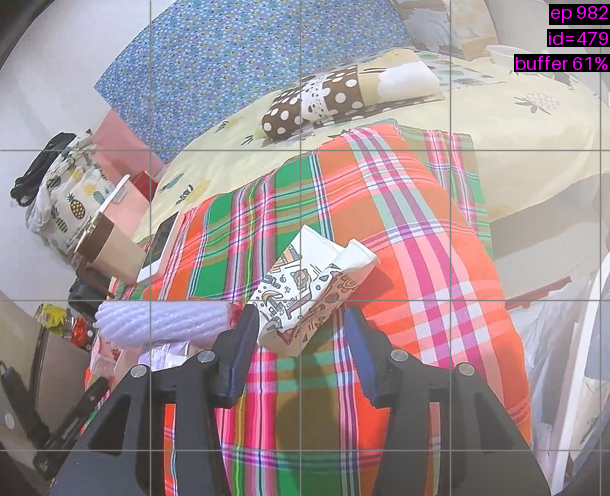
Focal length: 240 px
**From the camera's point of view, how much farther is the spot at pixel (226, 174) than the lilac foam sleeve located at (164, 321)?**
48.6 cm.

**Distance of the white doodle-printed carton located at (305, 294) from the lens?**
12.2 cm.

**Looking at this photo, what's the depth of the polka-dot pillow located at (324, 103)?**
47.9 cm.

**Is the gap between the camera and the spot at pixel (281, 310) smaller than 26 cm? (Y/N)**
Y.

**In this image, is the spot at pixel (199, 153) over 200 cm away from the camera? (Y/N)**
N.

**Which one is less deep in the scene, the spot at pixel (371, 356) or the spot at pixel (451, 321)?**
The spot at pixel (371, 356).

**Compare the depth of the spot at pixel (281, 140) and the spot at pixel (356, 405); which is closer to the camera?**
The spot at pixel (356, 405).

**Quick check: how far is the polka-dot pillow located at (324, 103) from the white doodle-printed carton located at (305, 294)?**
52.6 cm.

